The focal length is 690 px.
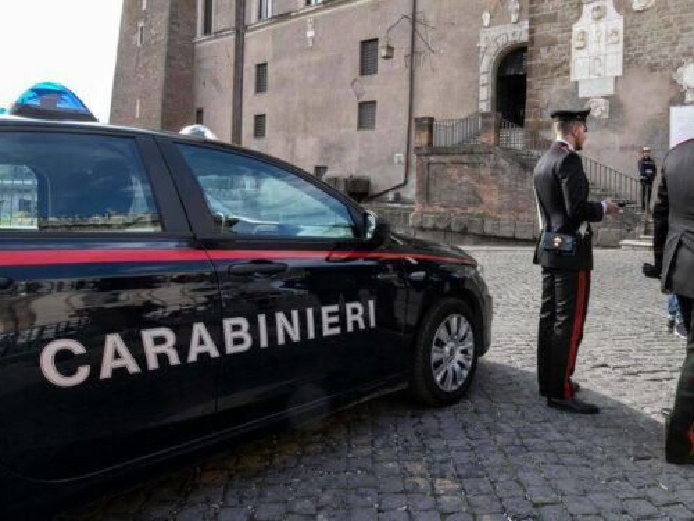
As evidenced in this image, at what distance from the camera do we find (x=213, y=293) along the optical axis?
2724 millimetres

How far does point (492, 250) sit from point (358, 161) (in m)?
12.3

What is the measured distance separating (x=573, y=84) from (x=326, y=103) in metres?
12.3

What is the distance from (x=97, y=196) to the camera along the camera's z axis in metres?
2.67

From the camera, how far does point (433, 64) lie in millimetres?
24270

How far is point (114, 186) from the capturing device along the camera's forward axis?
2.73 m

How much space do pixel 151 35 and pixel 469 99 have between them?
2207cm

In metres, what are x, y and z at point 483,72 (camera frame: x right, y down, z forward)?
(4.55, -6.24, 22.55)

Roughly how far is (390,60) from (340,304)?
78.0ft

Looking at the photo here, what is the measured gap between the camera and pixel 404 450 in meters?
3.45

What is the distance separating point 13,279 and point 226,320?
781 mm

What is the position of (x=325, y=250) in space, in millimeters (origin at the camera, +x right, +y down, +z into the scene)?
(-98, -46, 3264)

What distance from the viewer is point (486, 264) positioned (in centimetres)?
1293

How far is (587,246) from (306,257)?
1.71m

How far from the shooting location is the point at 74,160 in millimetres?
2656

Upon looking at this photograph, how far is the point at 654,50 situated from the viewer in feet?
56.5

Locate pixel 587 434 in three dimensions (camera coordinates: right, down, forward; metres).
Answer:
(1.32, 0.95, 3.66)

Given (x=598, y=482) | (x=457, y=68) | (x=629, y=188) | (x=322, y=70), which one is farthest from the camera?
(x=322, y=70)

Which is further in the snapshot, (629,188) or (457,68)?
(457,68)

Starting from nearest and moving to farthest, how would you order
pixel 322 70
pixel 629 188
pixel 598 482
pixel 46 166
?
pixel 46 166, pixel 598 482, pixel 629 188, pixel 322 70

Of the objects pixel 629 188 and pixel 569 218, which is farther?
pixel 629 188

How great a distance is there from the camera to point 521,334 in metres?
6.36
